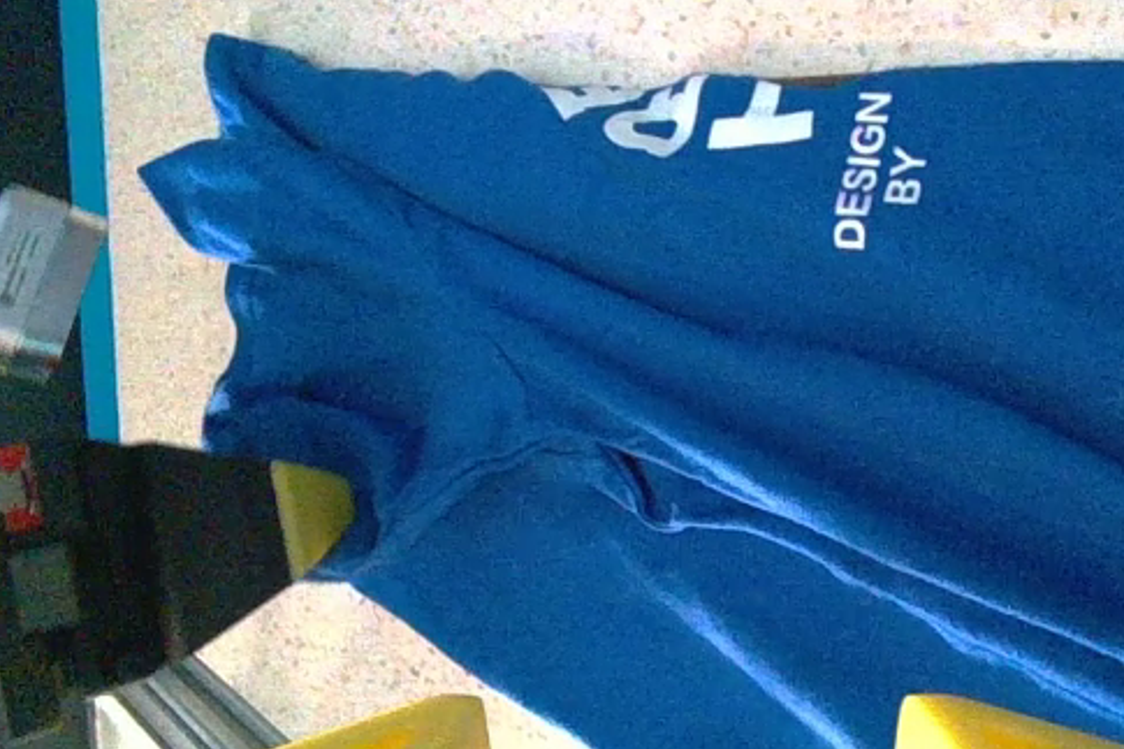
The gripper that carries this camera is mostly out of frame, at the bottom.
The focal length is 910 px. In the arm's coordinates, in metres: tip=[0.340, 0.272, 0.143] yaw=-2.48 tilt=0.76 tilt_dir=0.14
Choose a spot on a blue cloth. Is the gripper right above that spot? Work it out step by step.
Blue cloth: pixel (754, 413)
Spot straight below the gripper: (1049, 525)
Error right in the picture ~ -0.068 m
Error up in the picture ~ 0.018 m
Picture right, in the arm's axes = (cos(yaw), sin(yaw)) = (cos(-2.48), sin(-2.48)) = (-0.789, -0.614)
Picture up, in the arm's axes = (-sin(yaw), cos(yaw)) = (0.614, -0.789)
Move = error right * picture right + error up * picture up = -0.068 * (-0.789, -0.614) + 0.018 * (0.614, -0.789) = (0.065, 0.028) m
Goal = tip + move = (0.340, 0.272) + (0.065, 0.028) = (0.405, 0.300) m
Distance to move = sqrt(0.065**2 + 0.028**2) = 0.071 m
Lined up (within 0.02 m)? 0.071 >= 0.02, so no
